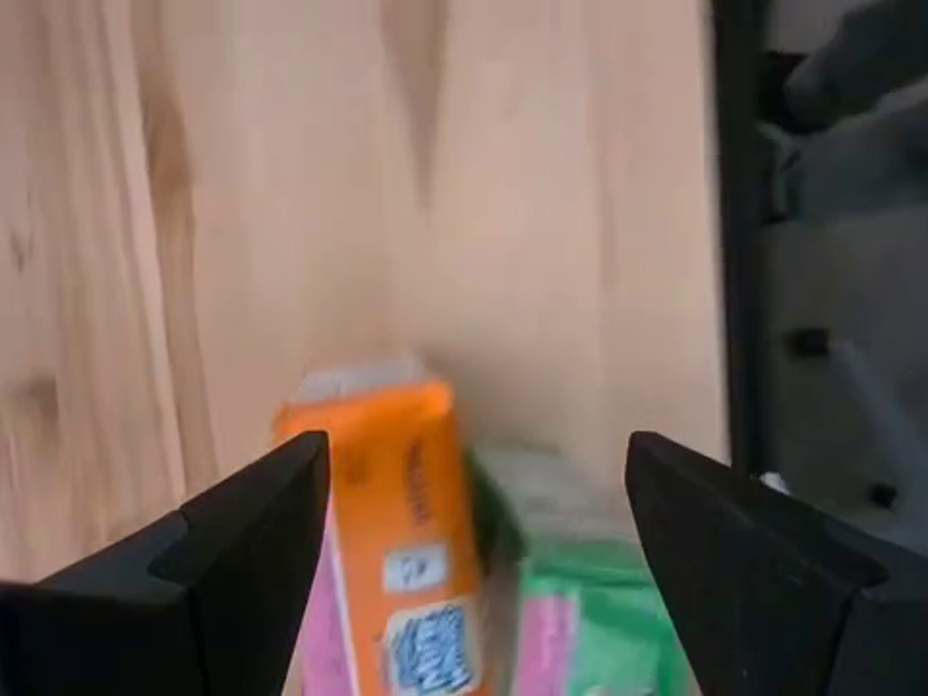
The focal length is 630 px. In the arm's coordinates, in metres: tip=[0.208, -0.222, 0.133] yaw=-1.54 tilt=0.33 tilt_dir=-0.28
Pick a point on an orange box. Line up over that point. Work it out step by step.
Orange box: pixel (397, 580)
Going straight down, the gripper lands at: (452, 425)
Offset right in the picture ≈ -0.014 m
Offset up in the picture ≈ -0.037 m
Picture right, in the arm's axes = (cos(yaw), sin(yaw)) = (cos(-1.54), sin(-1.54)) = (0.031, -1.000)
Picture up, in the arm's axes = (-sin(yaw), cos(yaw)) = (1.000, 0.031)
Move = offset right * picture right + offset up * picture up = -0.014 * (0.031, -1.000) + (-0.037) * (1.000, 0.031) = (-0.037, 0.013) m
New position = tip + move = (0.208, -0.222) + (-0.037, 0.013) = (0.171, -0.209) m
Distance to move = sqrt((-0.037)^2 + 0.013^2) = 0.039 m
Lined up before moving (within 0.02 m)? 0.039 >= 0.02, so no
